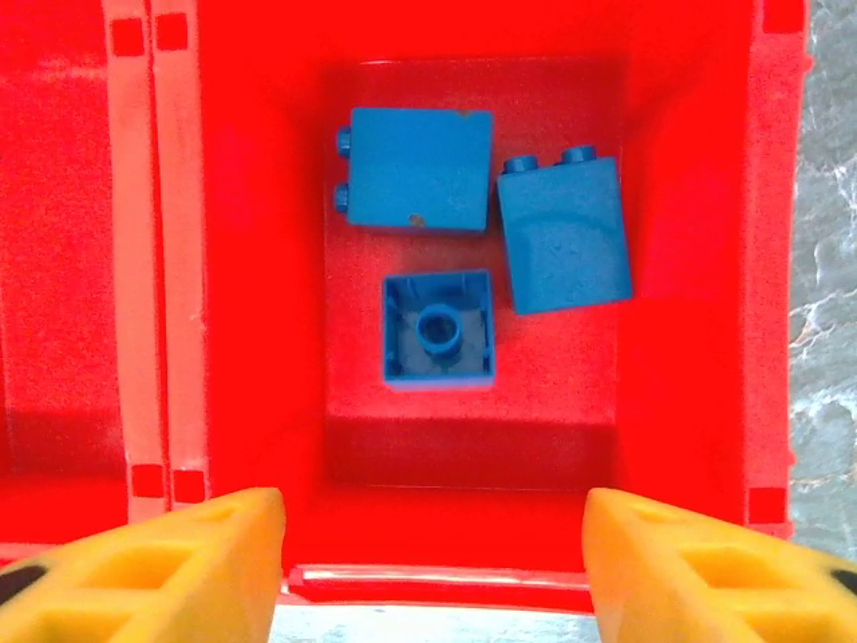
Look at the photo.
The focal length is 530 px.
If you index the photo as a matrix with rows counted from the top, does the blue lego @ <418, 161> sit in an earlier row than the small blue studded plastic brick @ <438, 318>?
Yes.
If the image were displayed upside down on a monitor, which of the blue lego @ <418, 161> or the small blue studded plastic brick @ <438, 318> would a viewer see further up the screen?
The small blue studded plastic brick.
